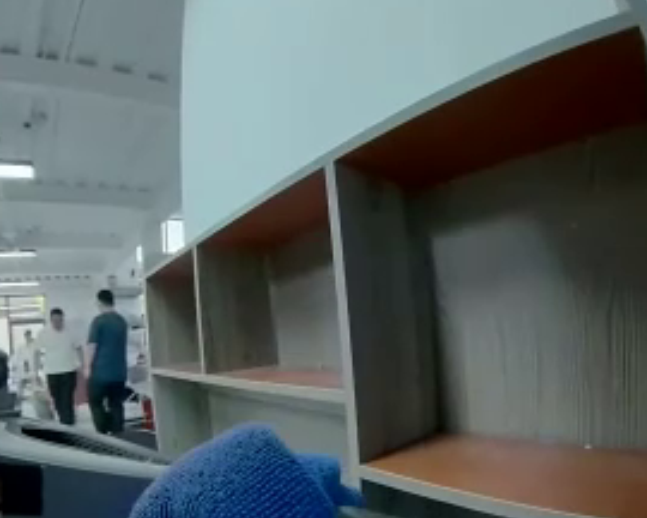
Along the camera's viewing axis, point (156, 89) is 2.386 meters out.
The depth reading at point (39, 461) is 0.086 meters.
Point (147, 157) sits 3.256 meters from the camera.
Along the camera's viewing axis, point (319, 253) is 0.534 meters out.
